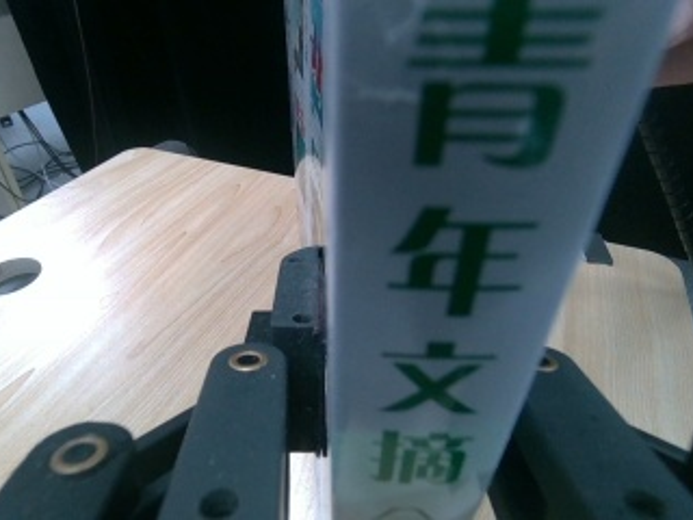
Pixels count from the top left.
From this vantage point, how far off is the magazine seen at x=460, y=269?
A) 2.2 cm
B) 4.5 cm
B
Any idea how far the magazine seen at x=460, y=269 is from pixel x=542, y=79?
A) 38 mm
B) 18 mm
B
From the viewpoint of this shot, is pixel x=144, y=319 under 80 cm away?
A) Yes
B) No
A
